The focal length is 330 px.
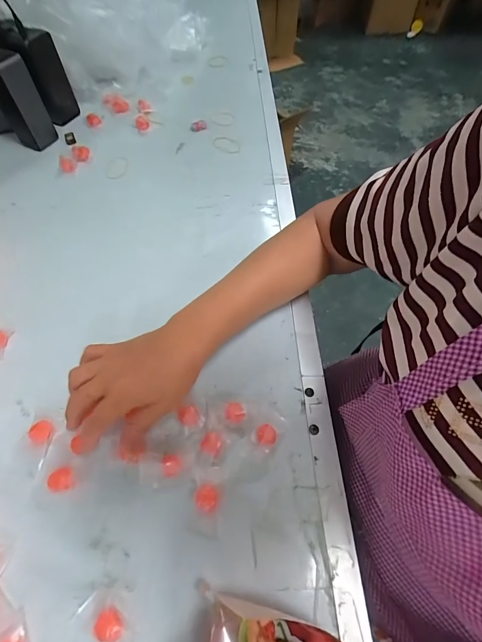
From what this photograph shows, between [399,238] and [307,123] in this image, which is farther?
[307,123]

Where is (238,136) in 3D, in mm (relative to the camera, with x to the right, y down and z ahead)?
(-7, -354, 637)

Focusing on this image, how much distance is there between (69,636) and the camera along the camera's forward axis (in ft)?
0.81

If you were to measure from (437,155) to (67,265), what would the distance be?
44.5 cm

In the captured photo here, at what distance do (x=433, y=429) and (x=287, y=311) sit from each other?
0.21m

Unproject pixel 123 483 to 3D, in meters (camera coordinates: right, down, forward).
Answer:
(-0.111, 0.153, 0.300)

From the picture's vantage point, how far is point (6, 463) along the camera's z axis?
1.029 ft

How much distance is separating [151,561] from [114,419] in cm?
12.6

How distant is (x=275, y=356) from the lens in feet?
1.23

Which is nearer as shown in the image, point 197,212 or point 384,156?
point 197,212

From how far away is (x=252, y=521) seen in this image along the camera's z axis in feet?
0.95

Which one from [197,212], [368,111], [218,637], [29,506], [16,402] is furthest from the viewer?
[368,111]

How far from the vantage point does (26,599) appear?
25.9 centimetres

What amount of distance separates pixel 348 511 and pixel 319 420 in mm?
84

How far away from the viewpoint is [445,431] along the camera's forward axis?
0.674 feet

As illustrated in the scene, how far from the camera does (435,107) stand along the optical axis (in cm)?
196.9

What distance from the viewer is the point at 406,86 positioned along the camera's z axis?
215.9 cm

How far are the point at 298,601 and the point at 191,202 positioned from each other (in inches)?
19.47

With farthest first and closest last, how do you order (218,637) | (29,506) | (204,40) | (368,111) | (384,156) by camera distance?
(368,111) → (384,156) → (204,40) → (29,506) → (218,637)

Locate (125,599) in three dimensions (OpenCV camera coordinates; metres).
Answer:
(-0.096, 0.229, 0.260)

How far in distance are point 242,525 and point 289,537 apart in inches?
1.63

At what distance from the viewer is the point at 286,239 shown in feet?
1.17

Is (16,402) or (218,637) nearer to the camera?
(218,637)
